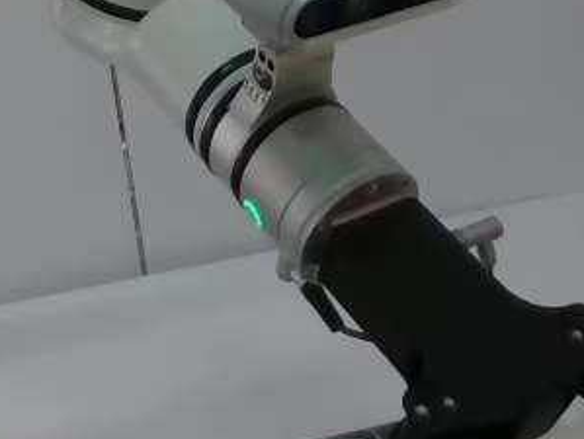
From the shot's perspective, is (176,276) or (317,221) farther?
(176,276)

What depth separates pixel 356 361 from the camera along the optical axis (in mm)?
683

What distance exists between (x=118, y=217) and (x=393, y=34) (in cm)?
25.2

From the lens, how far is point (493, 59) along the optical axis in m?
0.92

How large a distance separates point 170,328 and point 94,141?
17.2cm

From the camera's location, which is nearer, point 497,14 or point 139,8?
point 139,8

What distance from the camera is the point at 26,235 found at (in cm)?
87.4

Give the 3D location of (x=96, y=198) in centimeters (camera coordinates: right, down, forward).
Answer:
(-14.6, -1.6, 88.0)

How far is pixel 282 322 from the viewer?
75.9 cm

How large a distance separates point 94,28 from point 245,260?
1.269ft

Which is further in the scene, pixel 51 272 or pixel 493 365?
pixel 51 272

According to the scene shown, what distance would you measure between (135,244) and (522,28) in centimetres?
34.4

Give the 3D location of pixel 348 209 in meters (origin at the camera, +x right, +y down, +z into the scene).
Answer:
(0.020, -0.003, 0.420)

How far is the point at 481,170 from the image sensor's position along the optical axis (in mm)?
946

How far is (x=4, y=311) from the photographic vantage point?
0.85m

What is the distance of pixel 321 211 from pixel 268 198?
26mm

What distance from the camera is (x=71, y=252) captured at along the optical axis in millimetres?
885

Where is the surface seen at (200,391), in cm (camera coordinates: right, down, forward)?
(-5.1, 9.6, 66.9)

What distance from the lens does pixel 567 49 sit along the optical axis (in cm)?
93.4

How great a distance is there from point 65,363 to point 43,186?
0.593 ft

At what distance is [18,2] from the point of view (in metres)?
0.83

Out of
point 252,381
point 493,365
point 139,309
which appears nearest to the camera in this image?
point 493,365

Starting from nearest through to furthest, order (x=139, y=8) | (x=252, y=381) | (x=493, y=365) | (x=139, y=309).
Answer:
(x=493, y=365) < (x=139, y=8) < (x=252, y=381) < (x=139, y=309)
